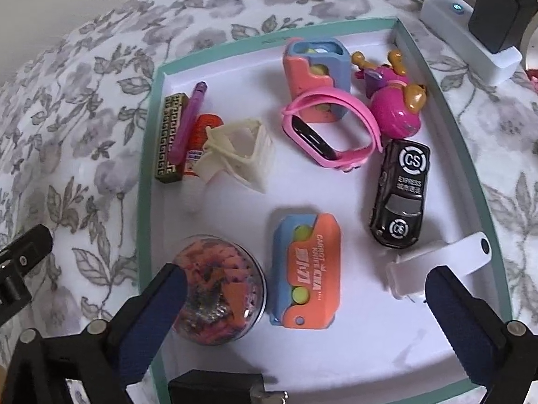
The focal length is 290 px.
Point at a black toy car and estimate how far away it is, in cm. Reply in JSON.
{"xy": [396, 220], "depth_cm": 16.9}
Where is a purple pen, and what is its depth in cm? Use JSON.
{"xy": [178, 146], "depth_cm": 19.5}
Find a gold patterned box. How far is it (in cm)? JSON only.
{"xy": [175, 104], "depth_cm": 22.7}
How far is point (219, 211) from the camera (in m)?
0.20
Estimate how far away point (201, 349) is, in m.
0.17
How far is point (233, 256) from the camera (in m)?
0.16
